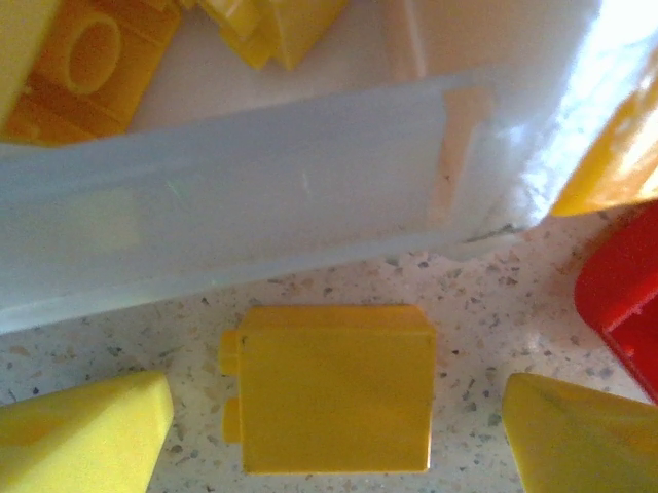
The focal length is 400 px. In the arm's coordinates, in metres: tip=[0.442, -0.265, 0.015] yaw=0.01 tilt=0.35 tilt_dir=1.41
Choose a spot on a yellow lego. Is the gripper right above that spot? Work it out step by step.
Yellow lego: pixel (329, 388)
Going straight down, the gripper lands at: (334, 392)
Error right in the picture ≈ -0.002 m
Error up in the picture ≈ 0.009 m
Picture right, in the arm's axes = (cos(yaw), sin(yaw)) = (cos(0.01), sin(0.01)) = (1.000, 0.010)
Picture up, in the arm's axes = (-sin(yaw), cos(yaw)) = (-0.010, 1.000)
Move = error right × picture right + error up × picture up = -0.002 × (1.000, 0.010) + 0.009 × (-0.010, 1.000) = (-0.002, 0.009) m
New position = tip + move = (0.442, -0.265) + (-0.002, 0.009) = (0.440, -0.256) m
Length of the move = √((-0.002)² + 0.009²) = 0.009 m
Lined up (within 0.02 m)? 0.009 < 0.02, so yes
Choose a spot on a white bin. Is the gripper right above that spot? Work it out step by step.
White bin: pixel (257, 195)
Going straight down, the gripper lands at: (334, 392)
Error right in the picture ≈ -0.012 m
Error up in the picture ≈ 0.046 m
Picture right, in the arm's axes = (cos(yaw), sin(yaw)) = (cos(0.01), sin(0.01)) = (1.000, 0.010)
Picture up, in the arm's axes = (-sin(yaw), cos(yaw)) = (-0.010, 1.000)
Move = error right × picture right + error up × picture up = -0.012 × (1.000, 0.010) + 0.046 × (-0.010, 1.000) = (-0.012, 0.046) m
New position = tip + move = (0.442, -0.265) + (-0.012, 0.046) = (0.430, -0.219) m
Length of the move = √((-0.012)² + 0.046²) = 0.048 m
Lined up (within 0.02 m)? 0.048 ≥ 0.02, so no
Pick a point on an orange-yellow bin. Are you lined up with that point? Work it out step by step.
Orange-yellow bin: pixel (618, 154)
Going straight down, the gripper lands at: (334, 392)
Error right in the picture ≈ 0.029 m
Error up in the picture ≈ 0.051 m
Picture right, in the arm's axes = (cos(yaw), sin(yaw)) = (cos(0.01), sin(0.01)) = (1.000, 0.010)
Picture up, in the arm's axes = (-sin(yaw), cos(yaw)) = (-0.010, 1.000)
Move = error right × picture right + error up × picture up = 0.029 × (1.000, 0.010) + 0.051 × (-0.010, 1.000) = (0.028, 0.051) m
New position = tip + move = (0.442, -0.265) + (0.028, 0.051) = (0.470, -0.214) m
Length of the move = √(0.028² + 0.051²) = 0.058 m
Lined up (within 0.02 m)? 0.058 ≥ 0.02, so no
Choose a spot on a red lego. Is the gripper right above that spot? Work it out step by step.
Red lego: pixel (622, 298)
Going straight down, the gripper lands at: (334, 392)
Error right in the picture ≈ 0.052 m
Error up in the picture ≈ 0.027 m
Picture right, in the arm's axes = (cos(yaw), sin(yaw)) = (cos(0.01), sin(0.01)) = (1.000, 0.010)
Picture up, in the arm's axes = (-sin(yaw), cos(yaw)) = (-0.010, 1.000)
Move = error right × picture right + error up × picture up = 0.052 × (1.000, 0.010) + 0.027 × (-0.010, 1.000) = (0.052, 0.028) m
New position = tip + move = (0.442, -0.265) + (0.052, 0.028) = (0.494, -0.237) m
Length of the move = √(0.052² + 0.028²) = 0.059 m
Lined up (within 0.02 m)? 0.059 ≥ 0.02, so no
